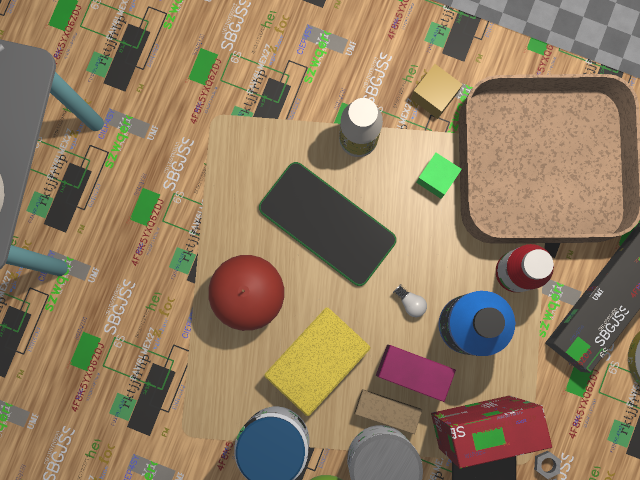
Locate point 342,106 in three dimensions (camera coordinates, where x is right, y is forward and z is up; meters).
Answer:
(0.026, 1.141, 0.155)

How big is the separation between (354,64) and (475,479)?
0.491 m

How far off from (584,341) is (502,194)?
7.44 inches

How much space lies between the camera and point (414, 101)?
114.0 cm

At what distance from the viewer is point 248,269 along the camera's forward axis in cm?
105.0

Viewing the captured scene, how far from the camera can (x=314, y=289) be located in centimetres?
111.9

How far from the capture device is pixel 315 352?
108.0 cm

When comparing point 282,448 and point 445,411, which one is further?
point 445,411

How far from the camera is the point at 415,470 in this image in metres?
0.991

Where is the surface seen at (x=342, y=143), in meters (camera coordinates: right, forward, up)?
(0.025, 1.109, 0.109)

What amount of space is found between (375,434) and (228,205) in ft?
1.027

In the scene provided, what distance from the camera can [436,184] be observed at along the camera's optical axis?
109.6 centimetres

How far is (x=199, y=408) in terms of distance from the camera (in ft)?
3.630

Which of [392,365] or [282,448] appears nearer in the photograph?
[282,448]

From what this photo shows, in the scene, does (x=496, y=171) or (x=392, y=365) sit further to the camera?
(x=496, y=171)

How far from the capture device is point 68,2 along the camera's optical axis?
3.787ft

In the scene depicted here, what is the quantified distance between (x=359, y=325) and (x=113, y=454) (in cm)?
31.1
